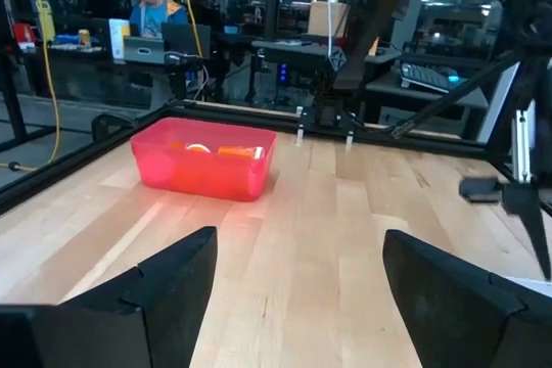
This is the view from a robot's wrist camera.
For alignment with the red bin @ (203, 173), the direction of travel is left.
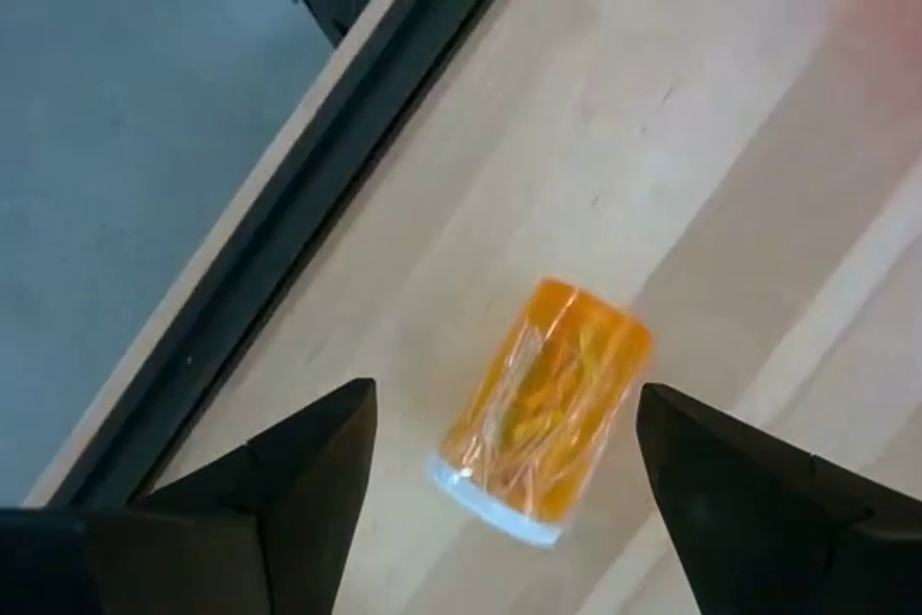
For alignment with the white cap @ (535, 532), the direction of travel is right.
